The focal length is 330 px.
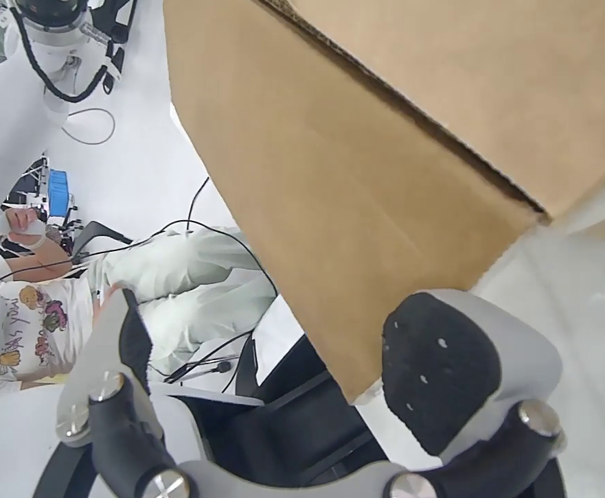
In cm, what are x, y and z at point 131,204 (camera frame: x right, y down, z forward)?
(-129.4, -33.2, 245.2)

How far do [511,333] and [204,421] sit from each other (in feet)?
1.85

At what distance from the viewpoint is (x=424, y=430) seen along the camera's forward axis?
0.281 ft

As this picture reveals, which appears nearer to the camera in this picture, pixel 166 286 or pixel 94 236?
pixel 166 286

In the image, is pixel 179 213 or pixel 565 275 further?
pixel 179 213

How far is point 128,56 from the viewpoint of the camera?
268.0 cm

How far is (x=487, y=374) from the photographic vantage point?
7.1 centimetres

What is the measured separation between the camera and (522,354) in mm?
71

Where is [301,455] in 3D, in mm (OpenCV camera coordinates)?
(-5, 392, 588)

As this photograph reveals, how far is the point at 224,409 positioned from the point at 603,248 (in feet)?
1.84

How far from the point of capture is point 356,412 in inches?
22.86

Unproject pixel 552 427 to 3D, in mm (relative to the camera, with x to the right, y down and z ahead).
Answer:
(54, 38, 64)

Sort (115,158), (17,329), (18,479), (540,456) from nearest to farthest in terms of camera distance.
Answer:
(540,456), (18,479), (17,329), (115,158)

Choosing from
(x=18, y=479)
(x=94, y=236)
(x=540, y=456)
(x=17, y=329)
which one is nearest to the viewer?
(x=540, y=456)

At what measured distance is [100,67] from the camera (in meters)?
0.38

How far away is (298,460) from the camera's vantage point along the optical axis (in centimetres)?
58.5

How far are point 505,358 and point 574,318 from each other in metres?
0.16

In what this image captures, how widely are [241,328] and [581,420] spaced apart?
697 millimetres

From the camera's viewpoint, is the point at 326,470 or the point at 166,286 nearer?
the point at 326,470

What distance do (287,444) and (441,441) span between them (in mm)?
617

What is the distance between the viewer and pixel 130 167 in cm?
253.5

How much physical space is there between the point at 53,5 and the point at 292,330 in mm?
619

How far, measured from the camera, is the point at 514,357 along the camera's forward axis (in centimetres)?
7.1
